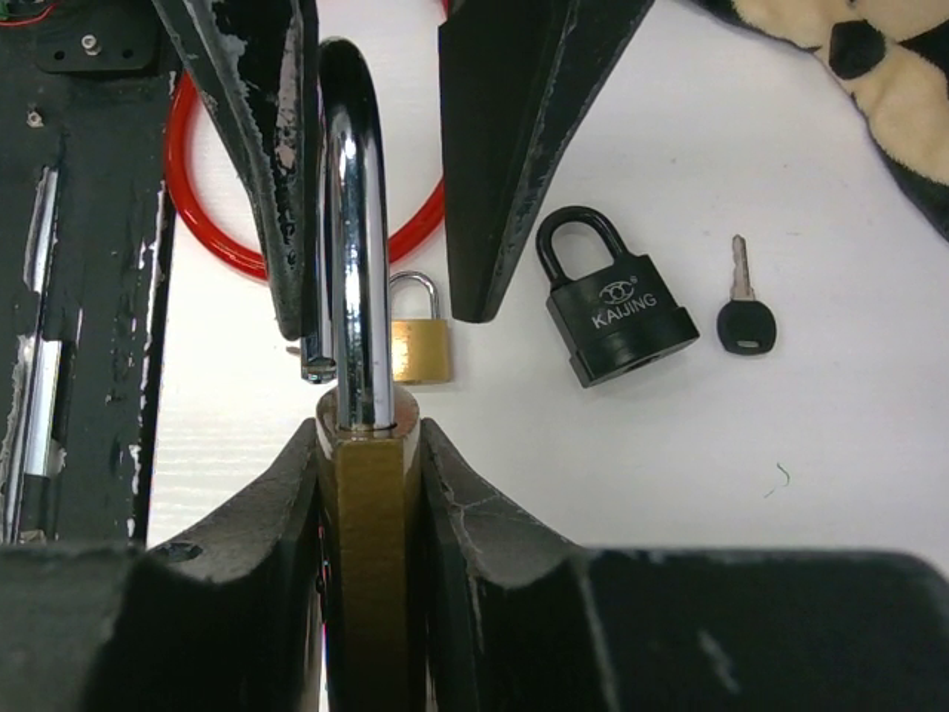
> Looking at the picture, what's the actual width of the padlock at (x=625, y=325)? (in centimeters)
5 cm wide.
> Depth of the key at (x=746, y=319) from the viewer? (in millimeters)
The key at (x=746, y=319) sits about 314 mm away.
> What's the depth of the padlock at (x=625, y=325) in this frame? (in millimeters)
It's 295 mm away.
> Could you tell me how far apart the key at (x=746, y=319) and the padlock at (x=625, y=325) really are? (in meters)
About 0.07 m, straight-line.
